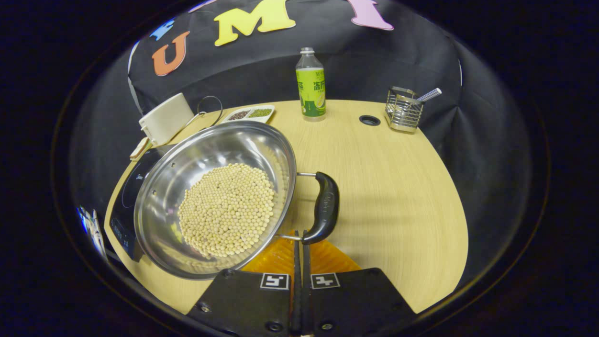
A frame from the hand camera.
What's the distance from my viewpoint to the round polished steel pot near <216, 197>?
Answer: 22.1 cm or so.
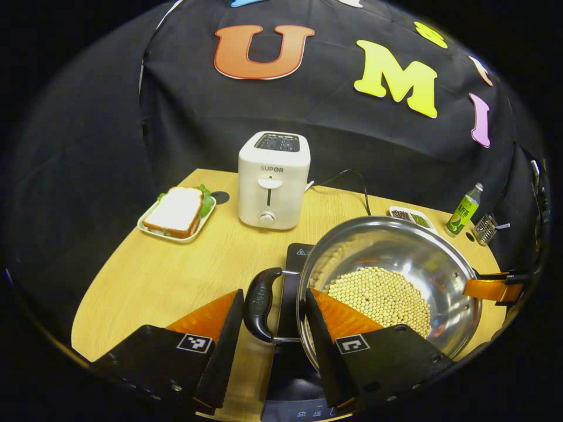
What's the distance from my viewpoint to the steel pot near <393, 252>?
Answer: 23.0 cm or so.
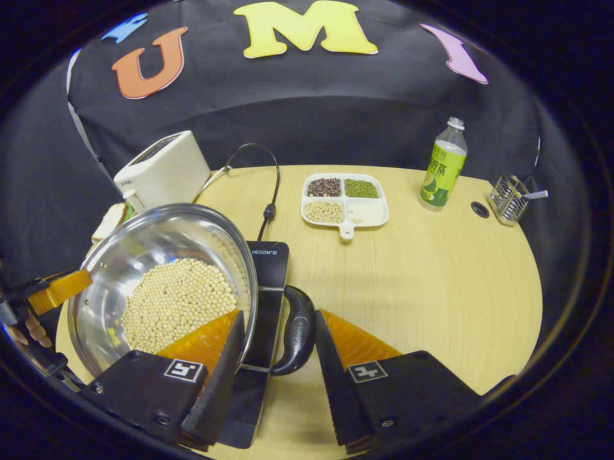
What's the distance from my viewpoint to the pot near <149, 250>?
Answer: 22.8 cm or so.
